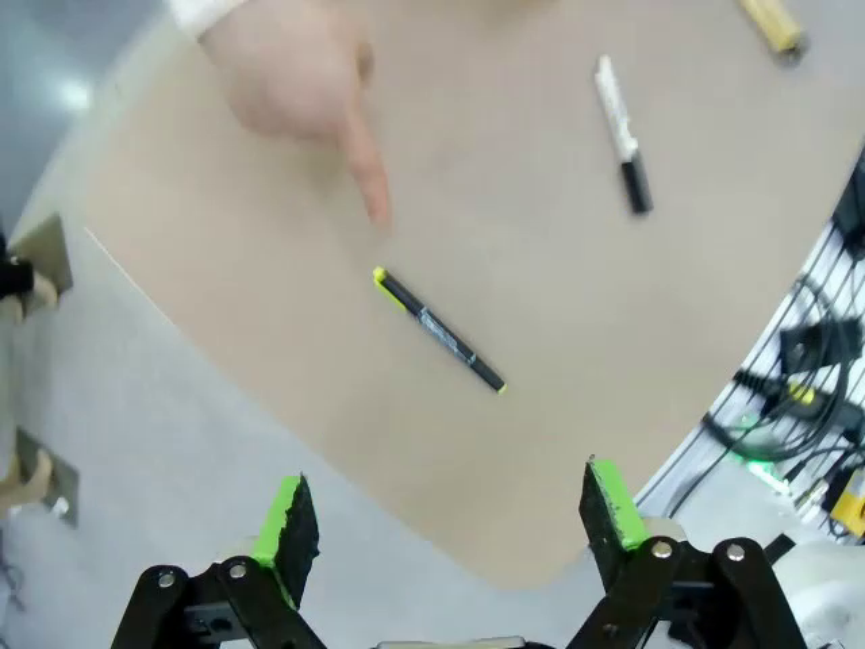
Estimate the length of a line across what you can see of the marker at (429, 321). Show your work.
Physical size ≈ 13.6 cm
Endpoints: (374, 270), (504, 392)
Size in pixels = √((504 − 374)² + (392 − 270)²) = 178 px
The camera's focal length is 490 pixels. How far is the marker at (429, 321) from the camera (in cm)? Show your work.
Depth = focal length × physical size ÷ size in pixels = 490 × 13.6 ÷ 178 = 37.4 cm
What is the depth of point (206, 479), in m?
1.31
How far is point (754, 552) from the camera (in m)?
0.09
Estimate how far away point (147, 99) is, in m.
0.38
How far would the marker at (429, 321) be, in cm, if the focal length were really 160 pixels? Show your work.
Depth = focal length × physical size ÷ size in pixels = 160 × 13.6 ÷ 178 = 12.2 cm
